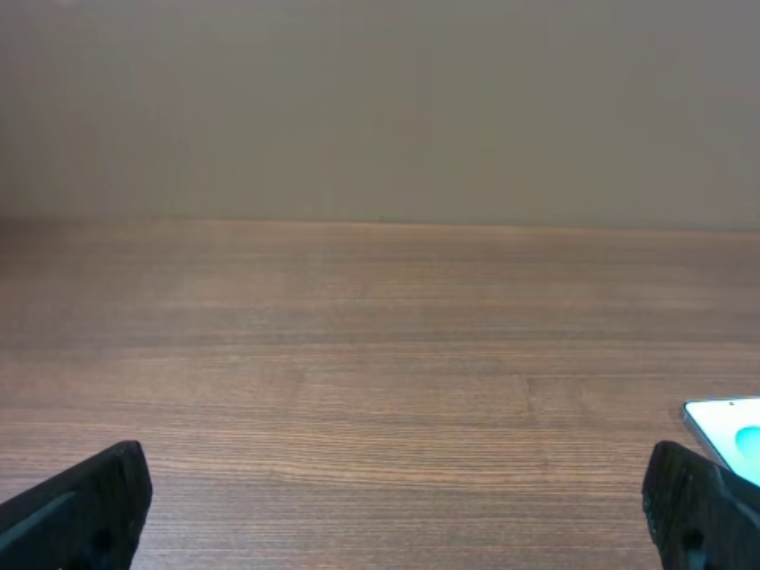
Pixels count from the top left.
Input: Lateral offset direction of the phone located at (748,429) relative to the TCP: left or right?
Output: right
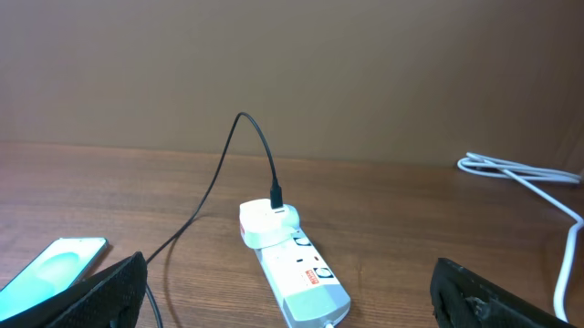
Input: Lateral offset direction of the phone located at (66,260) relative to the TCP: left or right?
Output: left
